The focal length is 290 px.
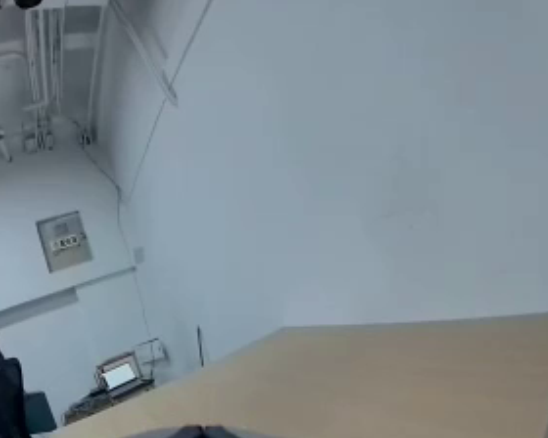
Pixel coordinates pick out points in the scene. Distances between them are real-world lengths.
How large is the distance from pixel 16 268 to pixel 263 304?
2.394 m

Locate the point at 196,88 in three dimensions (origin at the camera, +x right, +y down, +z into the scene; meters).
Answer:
(-0.328, -0.610, 1.328)

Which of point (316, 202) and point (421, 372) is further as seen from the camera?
point (316, 202)

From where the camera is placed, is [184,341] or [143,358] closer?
[184,341]

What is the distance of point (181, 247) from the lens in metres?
1.846

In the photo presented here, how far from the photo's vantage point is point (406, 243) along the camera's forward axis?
0.775 metres

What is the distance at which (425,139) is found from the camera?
0.692 m

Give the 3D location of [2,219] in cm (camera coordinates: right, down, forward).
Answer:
(-247.8, -12.9, 206.0)

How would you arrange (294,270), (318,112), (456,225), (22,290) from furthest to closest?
(22,290), (294,270), (318,112), (456,225)

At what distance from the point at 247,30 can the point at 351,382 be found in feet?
3.677

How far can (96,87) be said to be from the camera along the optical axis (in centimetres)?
216.7

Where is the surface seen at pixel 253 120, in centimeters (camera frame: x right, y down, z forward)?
(-6.7, -36.5, 110.8)

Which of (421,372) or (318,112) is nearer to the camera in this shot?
(421,372)

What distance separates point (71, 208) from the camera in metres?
2.488

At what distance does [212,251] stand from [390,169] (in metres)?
1.037

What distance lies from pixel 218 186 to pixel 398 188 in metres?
0.839

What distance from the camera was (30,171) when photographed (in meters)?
2.333

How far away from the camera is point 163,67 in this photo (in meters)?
1.507

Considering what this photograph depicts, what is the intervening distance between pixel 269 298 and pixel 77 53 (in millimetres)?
2352

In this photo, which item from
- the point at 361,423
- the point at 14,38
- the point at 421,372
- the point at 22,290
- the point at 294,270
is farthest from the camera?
the point at 22,290

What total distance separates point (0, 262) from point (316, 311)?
276.0 cm

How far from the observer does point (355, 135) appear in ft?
2.719

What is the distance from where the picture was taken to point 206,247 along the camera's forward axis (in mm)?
1595
